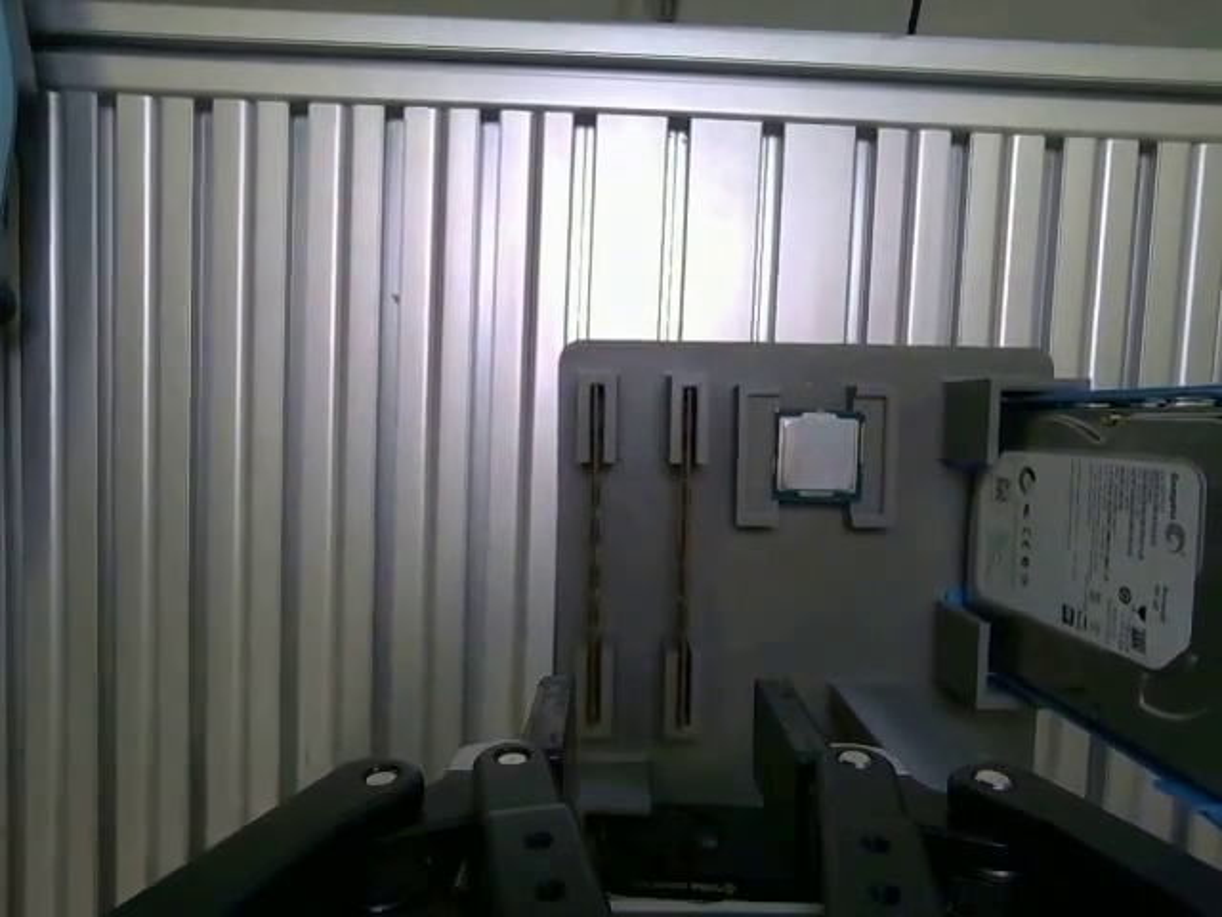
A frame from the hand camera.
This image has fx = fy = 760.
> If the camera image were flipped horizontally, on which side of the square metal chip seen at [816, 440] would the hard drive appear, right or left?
left
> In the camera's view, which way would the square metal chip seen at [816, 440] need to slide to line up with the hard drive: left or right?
right
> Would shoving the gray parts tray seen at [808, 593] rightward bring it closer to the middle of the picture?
no
